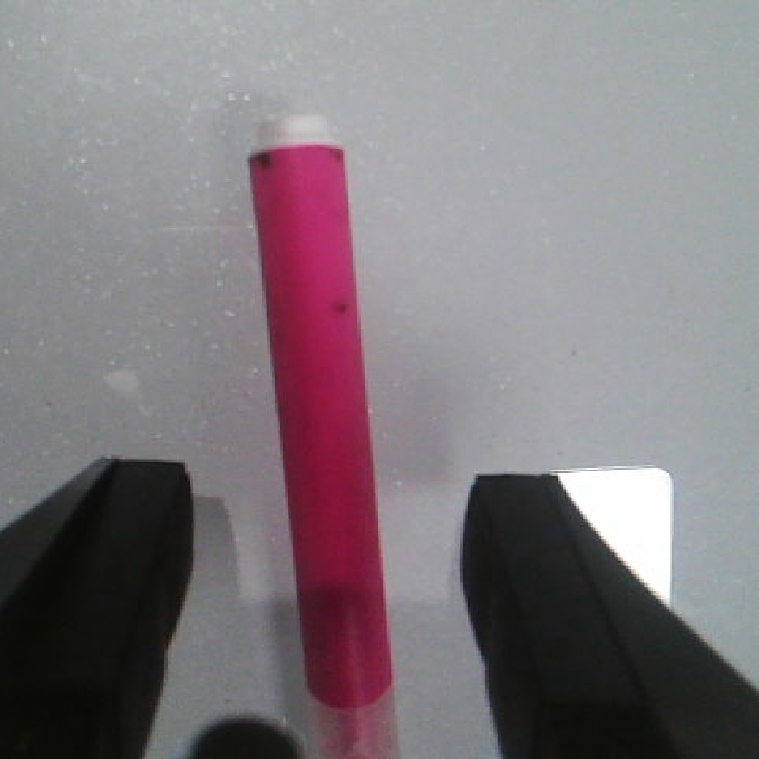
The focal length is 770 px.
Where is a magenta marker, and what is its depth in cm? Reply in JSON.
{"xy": [299, 181], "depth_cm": 12.1}
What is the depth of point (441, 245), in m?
0.139
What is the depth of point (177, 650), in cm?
14.2
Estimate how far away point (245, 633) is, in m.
0.143
